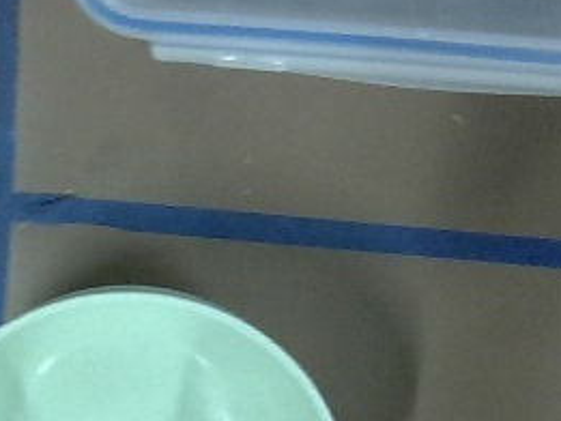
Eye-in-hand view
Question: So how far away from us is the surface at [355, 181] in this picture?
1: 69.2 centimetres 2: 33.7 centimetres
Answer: 2: 33.7 centimetres

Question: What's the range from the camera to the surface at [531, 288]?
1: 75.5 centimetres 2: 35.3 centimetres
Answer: 2: 35.3 centimetres

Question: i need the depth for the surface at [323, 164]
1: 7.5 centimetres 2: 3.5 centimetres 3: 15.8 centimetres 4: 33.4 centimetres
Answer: 4: 33.4 centimetres

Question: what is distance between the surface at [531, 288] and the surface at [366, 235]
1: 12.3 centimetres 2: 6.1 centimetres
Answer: 2: 6.1 centimetres

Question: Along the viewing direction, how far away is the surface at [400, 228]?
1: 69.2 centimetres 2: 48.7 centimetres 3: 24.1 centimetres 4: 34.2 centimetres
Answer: 4: 34.2 centimetres

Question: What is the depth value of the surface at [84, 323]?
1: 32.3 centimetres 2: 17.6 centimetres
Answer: 1: 32.3 centimetres

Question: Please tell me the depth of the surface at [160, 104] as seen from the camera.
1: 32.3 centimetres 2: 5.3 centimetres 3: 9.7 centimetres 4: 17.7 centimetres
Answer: 1: 32.3 centimetres

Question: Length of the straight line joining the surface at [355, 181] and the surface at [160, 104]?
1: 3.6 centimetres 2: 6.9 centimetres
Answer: 2: 6.9 centimetres

